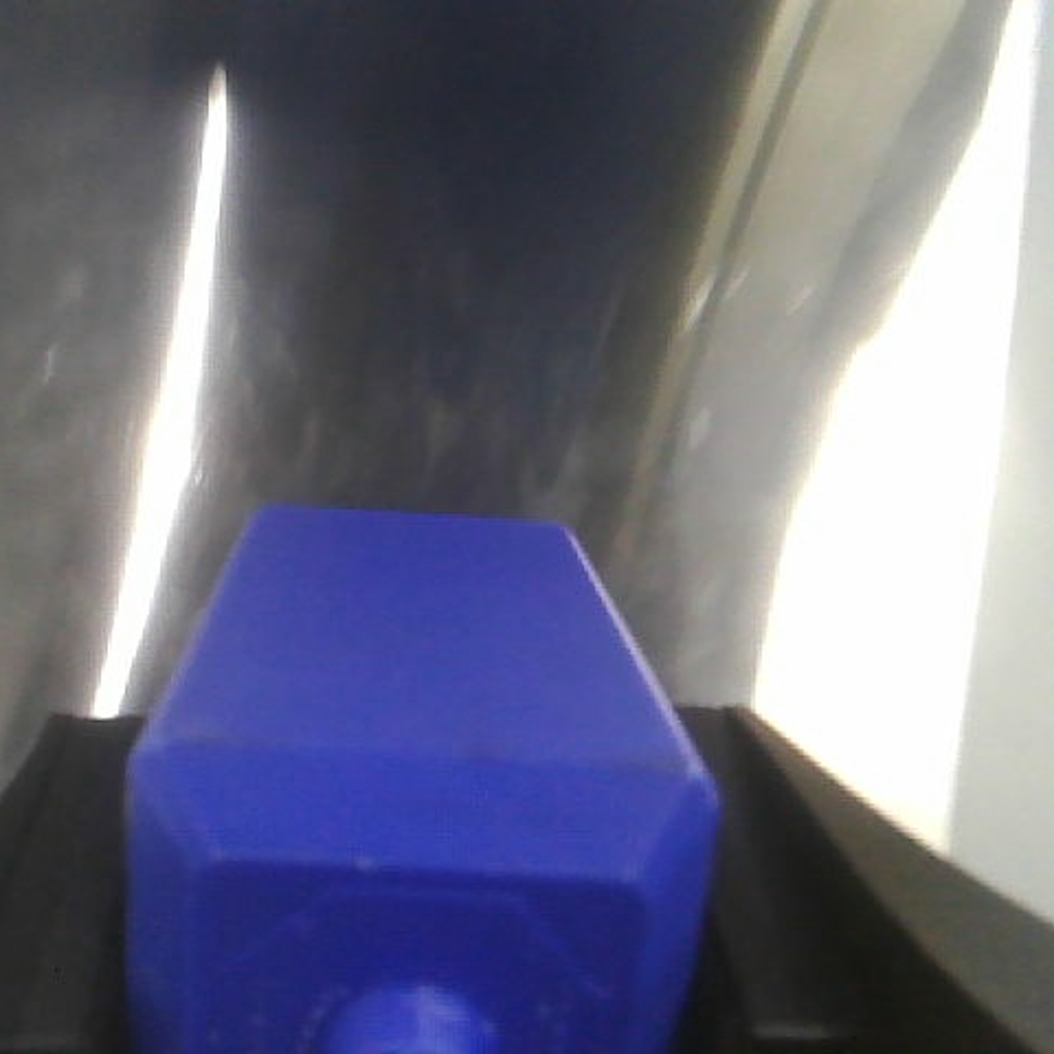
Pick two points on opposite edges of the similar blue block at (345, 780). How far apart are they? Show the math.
Physical span ≈ 4.0 cm
Edge pixels: (130, 780), (710, 780)
Span in pixels = 710 - 130 = 580 px
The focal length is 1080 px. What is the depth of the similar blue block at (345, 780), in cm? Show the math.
Depth = focal length · physical span / span in pixels = 1080 · 4.0 / 580 = 7.4 cm
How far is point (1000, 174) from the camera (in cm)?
26.5
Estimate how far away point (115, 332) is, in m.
0.26
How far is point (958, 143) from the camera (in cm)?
26.8
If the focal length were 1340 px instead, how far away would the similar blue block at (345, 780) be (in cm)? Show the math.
Depth = focal length · physical span / span in pixels = 1340 · 4.0 / 580 = 9.2 cm
